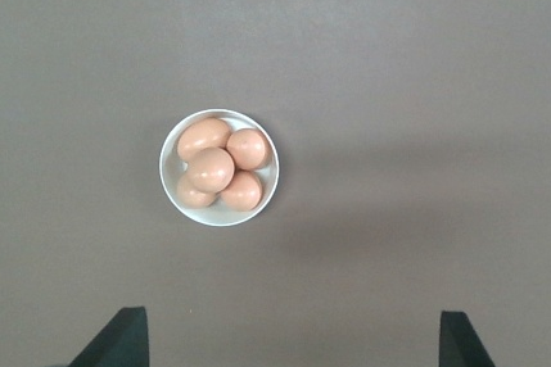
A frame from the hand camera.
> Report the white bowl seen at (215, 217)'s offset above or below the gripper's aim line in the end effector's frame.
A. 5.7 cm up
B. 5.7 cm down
B. 5.7 cm down
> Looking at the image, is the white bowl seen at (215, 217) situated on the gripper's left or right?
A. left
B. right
A. left
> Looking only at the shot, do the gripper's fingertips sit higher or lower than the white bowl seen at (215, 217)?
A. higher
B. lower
B. lower
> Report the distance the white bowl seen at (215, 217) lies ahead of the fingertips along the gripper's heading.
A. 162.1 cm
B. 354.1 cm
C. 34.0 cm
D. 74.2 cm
C. 34.0 cm
